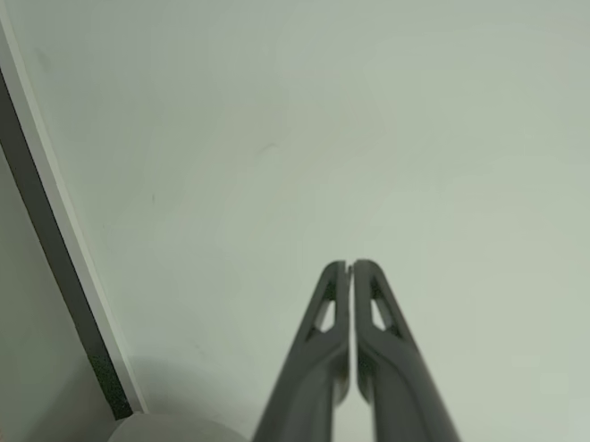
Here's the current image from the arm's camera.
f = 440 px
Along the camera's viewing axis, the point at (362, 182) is 609 millimetres out.
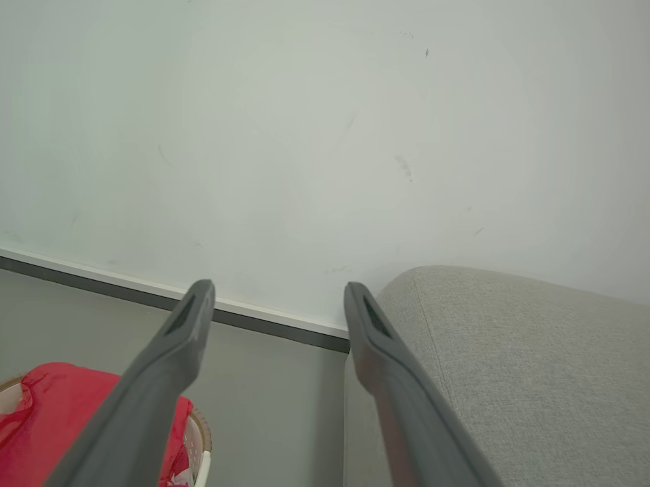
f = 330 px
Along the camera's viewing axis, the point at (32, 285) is 697 millimetres out.
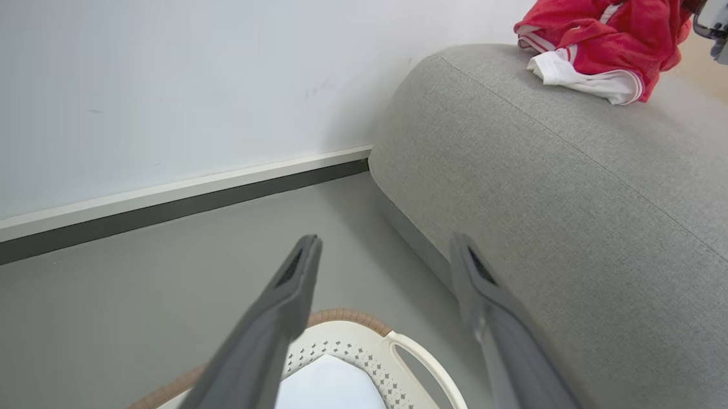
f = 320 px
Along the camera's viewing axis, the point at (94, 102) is 357 millimetres out.
